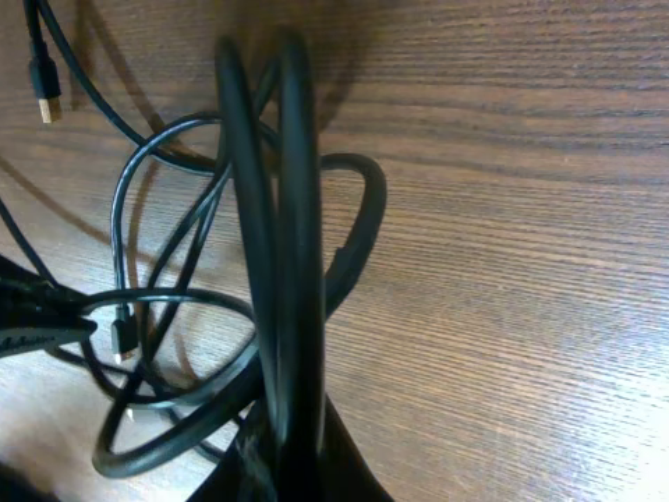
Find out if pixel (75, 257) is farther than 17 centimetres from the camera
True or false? True
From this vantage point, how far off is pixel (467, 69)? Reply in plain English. The distance between the camera and pixel (467, 69) comes out to 15.8 centimetres.
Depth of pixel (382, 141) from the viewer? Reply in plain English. From the look of it, pixel (382, 141) is 17.7 centimetres from the camera.
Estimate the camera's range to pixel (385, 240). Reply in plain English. The estimated depth of pixel (385, 240) from the camera is 18.8 centimetres.
